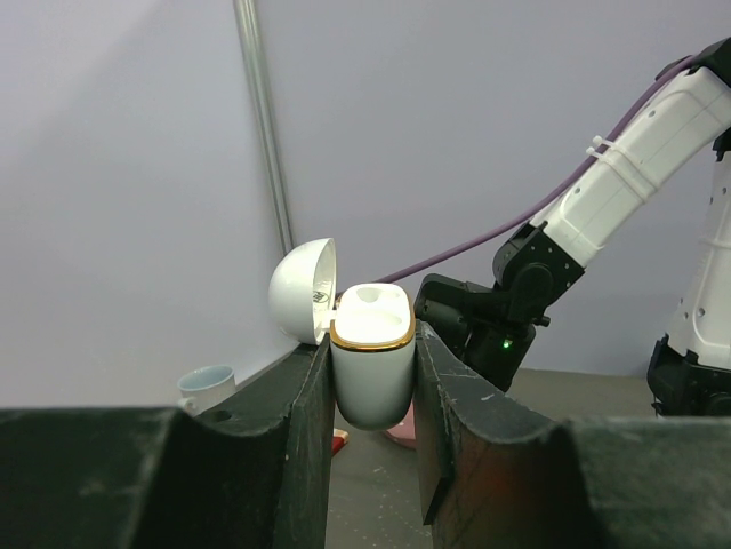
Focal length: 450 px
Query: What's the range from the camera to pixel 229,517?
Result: 5.0 centimetres
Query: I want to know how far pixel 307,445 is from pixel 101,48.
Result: 81.7 centimetres
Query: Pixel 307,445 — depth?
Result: 8.2 centimetres
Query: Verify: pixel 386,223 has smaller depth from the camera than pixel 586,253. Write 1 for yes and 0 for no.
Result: 0
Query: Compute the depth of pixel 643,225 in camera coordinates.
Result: 69.1 centimetres
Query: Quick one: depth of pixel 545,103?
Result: 70.9 centimetres
